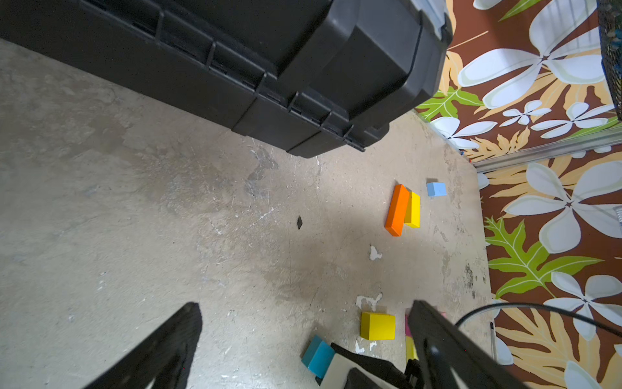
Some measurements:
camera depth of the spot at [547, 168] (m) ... 0.665
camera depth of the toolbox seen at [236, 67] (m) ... 0.138
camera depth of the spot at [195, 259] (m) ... 0.199
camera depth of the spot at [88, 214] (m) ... 0.162
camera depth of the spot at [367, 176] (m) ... 0.374
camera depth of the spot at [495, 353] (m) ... 0.573
